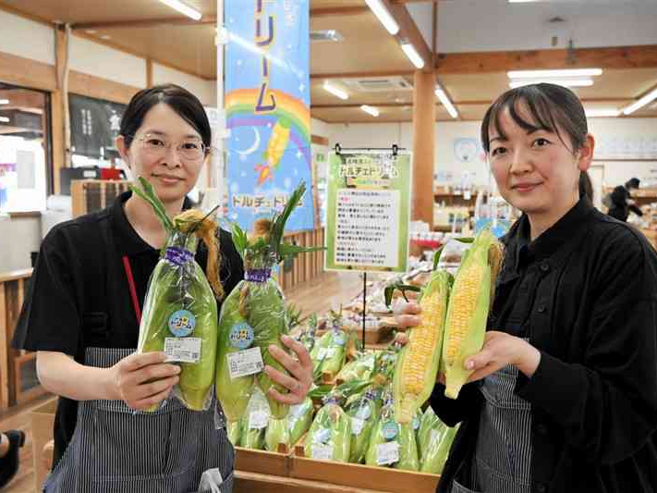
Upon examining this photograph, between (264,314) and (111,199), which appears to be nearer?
(264,314)

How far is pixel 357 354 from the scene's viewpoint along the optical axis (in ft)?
9.50

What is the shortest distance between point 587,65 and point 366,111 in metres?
7.72

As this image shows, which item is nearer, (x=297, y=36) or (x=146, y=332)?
(x=146, y=332)

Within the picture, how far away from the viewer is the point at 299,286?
9.77 meters

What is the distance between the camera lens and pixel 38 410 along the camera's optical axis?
2.09 m

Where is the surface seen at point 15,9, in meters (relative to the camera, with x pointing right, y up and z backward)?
(-3.92, 2.96, -7.20)

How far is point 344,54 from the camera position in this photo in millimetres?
9410

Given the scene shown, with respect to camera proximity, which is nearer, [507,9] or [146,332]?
[146,332]

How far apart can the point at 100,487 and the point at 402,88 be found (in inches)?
479

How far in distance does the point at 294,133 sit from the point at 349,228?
2.11 ft

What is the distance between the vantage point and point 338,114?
1679 centimetres

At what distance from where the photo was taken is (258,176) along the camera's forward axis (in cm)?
297

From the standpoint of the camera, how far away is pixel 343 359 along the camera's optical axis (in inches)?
113

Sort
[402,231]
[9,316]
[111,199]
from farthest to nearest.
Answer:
[111,199], [9,316], [402,231]

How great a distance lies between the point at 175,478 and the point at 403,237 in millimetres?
1676

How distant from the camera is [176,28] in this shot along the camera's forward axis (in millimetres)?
8073

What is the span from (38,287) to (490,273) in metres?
1.01

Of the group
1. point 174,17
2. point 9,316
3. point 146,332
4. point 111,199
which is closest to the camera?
point 146,332

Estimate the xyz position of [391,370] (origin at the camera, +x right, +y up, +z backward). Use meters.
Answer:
(0.25, -0.49, -2.23)

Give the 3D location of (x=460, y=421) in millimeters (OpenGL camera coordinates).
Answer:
(346, -457, -1473)

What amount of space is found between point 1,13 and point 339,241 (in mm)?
6537

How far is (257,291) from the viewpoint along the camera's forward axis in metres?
1.20
